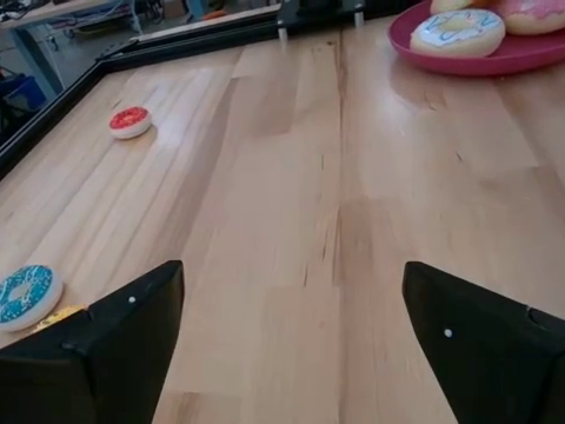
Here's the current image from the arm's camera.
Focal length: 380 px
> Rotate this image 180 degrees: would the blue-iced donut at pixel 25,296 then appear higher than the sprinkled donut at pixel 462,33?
Yes
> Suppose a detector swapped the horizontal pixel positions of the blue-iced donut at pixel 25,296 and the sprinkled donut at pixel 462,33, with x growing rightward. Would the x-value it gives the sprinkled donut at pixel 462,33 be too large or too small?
Too small
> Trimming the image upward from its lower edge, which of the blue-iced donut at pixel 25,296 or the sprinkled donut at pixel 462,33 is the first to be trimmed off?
The blue-iced donut
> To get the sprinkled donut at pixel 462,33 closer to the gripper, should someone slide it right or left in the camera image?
Left
